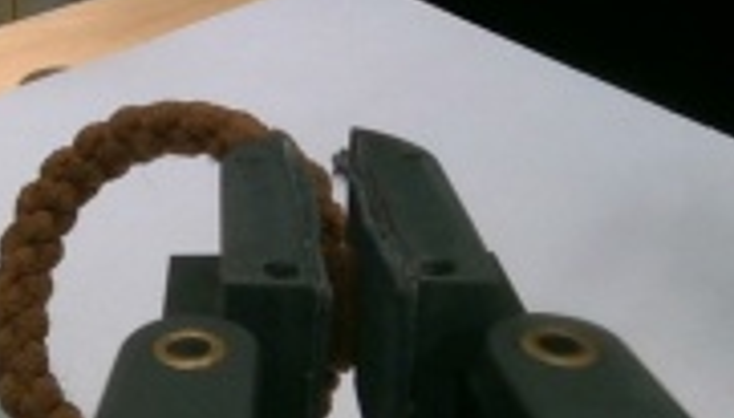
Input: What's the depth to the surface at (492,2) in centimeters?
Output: About 116.9 cm.
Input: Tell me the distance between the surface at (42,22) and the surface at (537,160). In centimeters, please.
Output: About 31.8 cm.
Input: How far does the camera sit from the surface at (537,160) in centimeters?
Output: About 48.2 cm.
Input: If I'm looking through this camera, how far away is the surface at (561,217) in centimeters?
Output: About 44.6 cm.
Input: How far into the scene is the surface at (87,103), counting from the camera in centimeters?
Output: About 44.4 cm.
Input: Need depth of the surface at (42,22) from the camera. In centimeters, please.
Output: About 54.3 cm.
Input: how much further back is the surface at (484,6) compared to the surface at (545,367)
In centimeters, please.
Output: About 111.1 cm.
